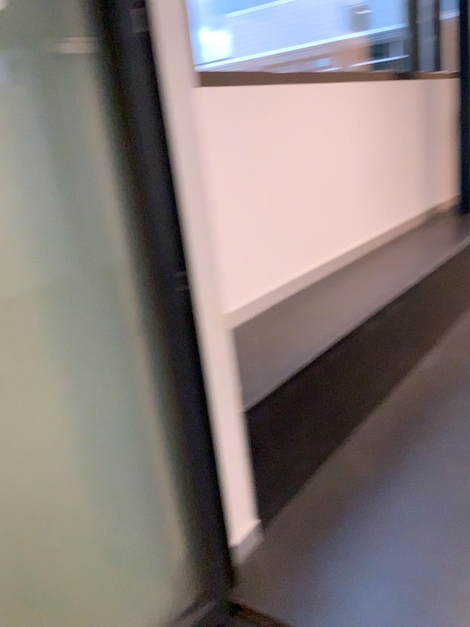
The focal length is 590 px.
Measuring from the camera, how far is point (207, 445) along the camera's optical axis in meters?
1.92

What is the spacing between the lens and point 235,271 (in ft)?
9.60

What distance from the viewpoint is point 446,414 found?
2.69m

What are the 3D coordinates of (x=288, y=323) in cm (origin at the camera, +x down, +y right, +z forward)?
(5, 24, 268)

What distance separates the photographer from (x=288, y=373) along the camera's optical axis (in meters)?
2.30

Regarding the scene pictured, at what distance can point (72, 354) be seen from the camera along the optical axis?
1.42 m

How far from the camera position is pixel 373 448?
251cm

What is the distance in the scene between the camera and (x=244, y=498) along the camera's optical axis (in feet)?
6.81

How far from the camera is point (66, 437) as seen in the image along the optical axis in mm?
1423

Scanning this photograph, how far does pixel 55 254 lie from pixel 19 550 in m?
0.67

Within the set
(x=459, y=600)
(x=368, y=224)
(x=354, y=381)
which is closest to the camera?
(x=459, y=600)

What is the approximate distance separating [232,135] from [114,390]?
169 cm

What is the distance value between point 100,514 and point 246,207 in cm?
183

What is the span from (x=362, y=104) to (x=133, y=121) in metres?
2.93

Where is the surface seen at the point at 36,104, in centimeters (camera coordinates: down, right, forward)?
(-45, -43, 128)

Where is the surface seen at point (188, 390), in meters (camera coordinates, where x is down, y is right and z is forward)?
(0.23, -0.14, 1.77)

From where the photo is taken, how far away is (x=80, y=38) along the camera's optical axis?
1.31 meters

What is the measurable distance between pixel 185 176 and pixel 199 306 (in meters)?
0.58

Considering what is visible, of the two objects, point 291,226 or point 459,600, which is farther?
point 291,226

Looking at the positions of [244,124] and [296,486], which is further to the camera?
[244,124]

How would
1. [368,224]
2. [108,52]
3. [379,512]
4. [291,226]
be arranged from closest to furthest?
[108,52], [379,512], [291,226], [368,224]

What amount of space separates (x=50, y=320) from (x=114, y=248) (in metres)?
0.23

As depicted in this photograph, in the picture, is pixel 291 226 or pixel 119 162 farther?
pixel 291 226
